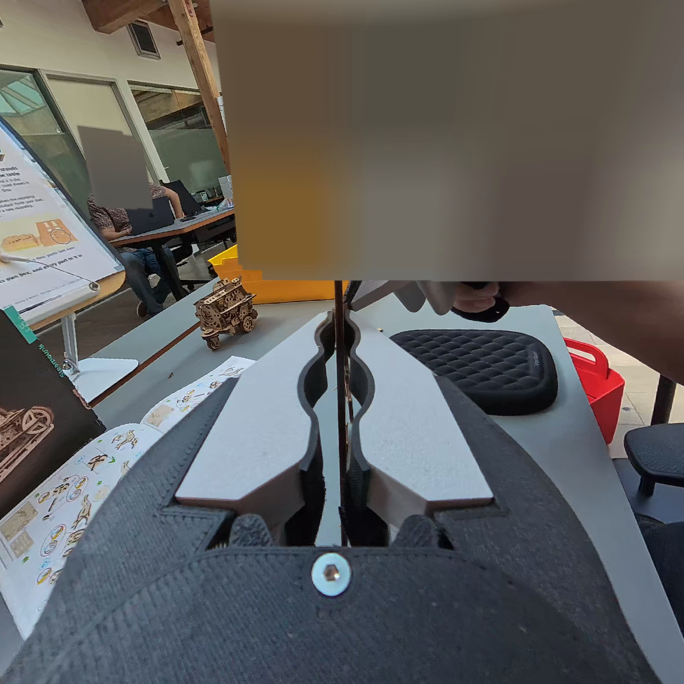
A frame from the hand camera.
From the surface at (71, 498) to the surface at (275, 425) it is 34.1 centimetres.
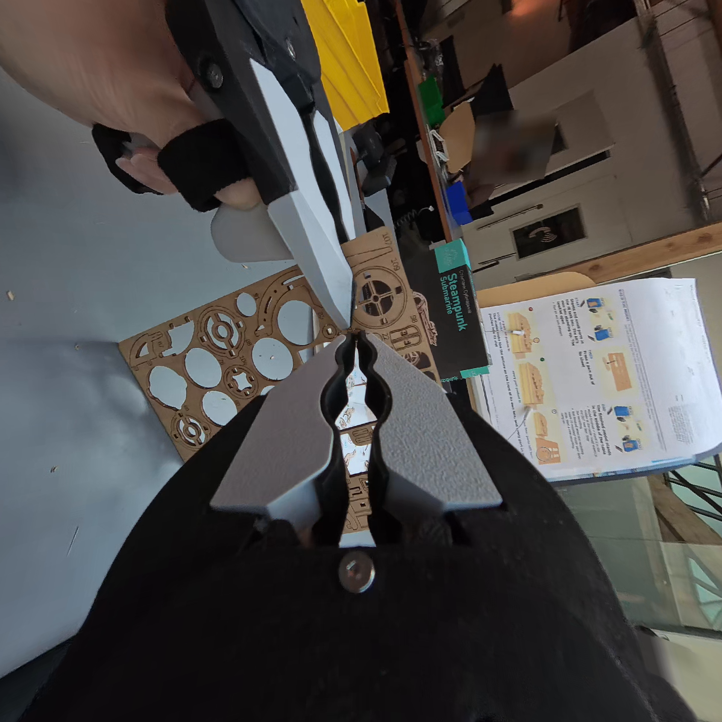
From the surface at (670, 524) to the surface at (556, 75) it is 566.2 centimetres.
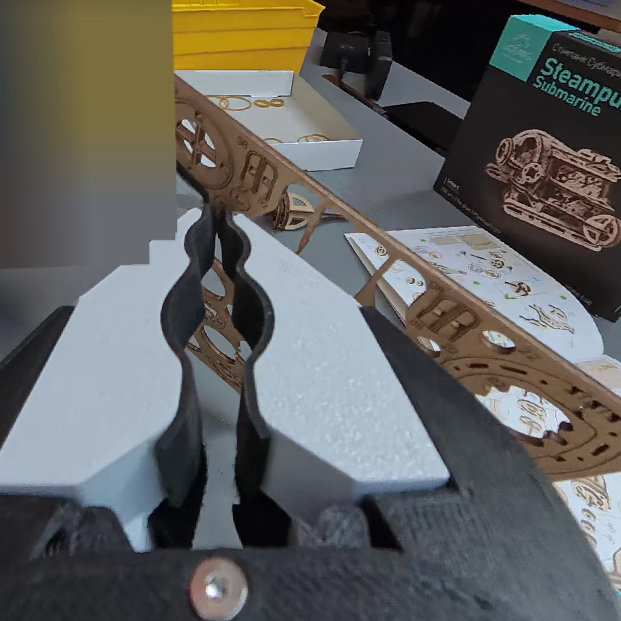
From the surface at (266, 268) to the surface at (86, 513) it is 6.1 centimetres.
